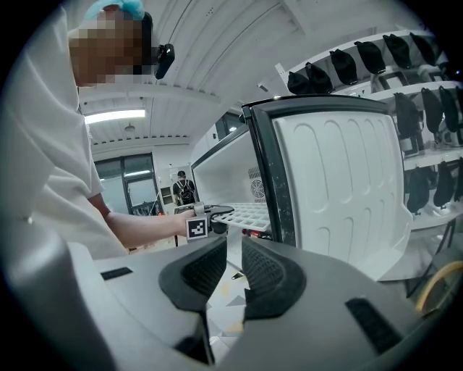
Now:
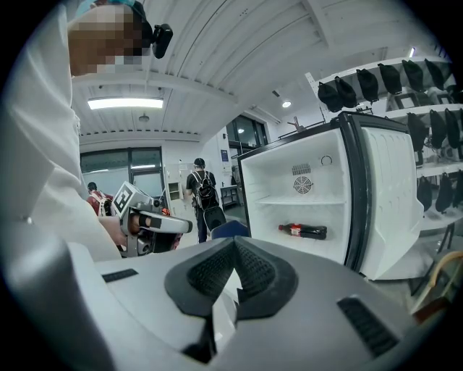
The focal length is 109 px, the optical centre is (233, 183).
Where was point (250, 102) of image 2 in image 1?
[234, 100]
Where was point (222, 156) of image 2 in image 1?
hidden
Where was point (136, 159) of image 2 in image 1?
[129, 167]
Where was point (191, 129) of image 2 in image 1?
[179, 132]
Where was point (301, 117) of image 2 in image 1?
hidden
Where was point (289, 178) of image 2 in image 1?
[246, 182]
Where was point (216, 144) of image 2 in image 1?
[207, 145]
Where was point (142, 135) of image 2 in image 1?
[132, 143]
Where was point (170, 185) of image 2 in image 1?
[162, 189]
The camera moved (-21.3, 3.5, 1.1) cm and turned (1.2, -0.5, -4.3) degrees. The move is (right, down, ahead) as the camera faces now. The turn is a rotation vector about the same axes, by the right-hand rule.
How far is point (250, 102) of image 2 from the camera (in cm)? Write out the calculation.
In image 1: (234, 100)
Lens distortion: too large to triangulate
Estimated depth ≈ 183.8 cm
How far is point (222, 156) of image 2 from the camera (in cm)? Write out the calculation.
In image 1: hidden, so can't triangulate
Estimated depth ≈ 382.1 cm
